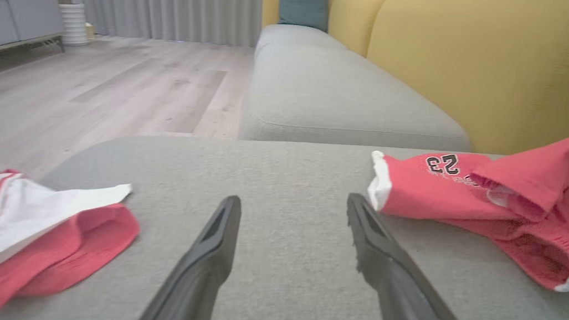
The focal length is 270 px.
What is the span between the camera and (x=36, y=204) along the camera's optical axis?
240 mm

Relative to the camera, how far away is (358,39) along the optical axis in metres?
1.640

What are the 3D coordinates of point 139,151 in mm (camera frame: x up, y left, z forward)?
(11, 199, 377)

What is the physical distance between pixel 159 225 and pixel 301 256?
0.133 metres

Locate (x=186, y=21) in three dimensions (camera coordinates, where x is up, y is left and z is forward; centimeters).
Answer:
(164.5, 115.9, 334.5)

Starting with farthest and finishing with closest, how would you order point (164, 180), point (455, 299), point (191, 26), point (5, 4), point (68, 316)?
point (191, 26)
point (5, 4)
point (164, 180)
point (455, 299)
point (68, 316)

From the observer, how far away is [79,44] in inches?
108.01

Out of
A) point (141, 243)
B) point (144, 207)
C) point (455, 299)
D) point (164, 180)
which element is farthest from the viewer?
point (164, 180)

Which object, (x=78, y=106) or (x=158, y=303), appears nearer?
(x=158, y=303)

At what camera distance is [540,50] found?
53.4cm

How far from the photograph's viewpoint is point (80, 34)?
2695 mm

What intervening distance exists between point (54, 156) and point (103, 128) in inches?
10.22

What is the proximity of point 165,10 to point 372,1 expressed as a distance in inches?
106.66

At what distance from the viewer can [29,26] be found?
2.054m

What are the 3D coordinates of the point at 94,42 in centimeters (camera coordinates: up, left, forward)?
(123.7, 200.3, 293.0)

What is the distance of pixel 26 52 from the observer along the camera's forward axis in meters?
2.344

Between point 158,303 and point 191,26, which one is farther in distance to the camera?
point 191,26

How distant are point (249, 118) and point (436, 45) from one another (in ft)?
2.247

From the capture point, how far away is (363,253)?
0.082 metres

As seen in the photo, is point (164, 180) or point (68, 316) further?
point (164, 180)

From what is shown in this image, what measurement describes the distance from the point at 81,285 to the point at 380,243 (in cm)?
22.1

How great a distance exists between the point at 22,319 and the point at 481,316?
32.1 cm

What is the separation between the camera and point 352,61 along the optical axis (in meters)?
1.112
